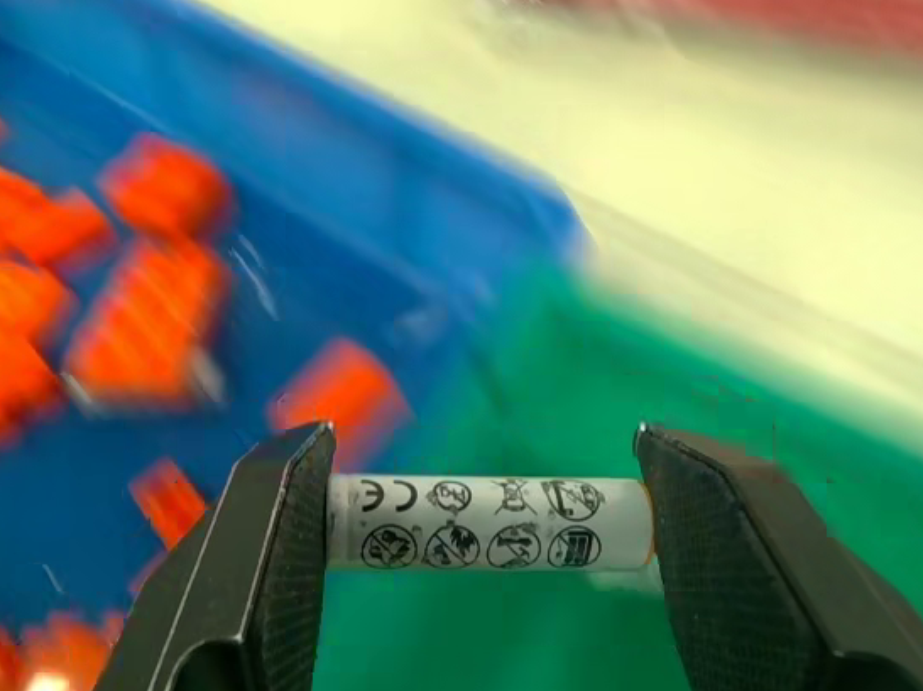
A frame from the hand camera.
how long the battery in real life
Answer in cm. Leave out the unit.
4.6
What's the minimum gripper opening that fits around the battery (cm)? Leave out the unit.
1.3
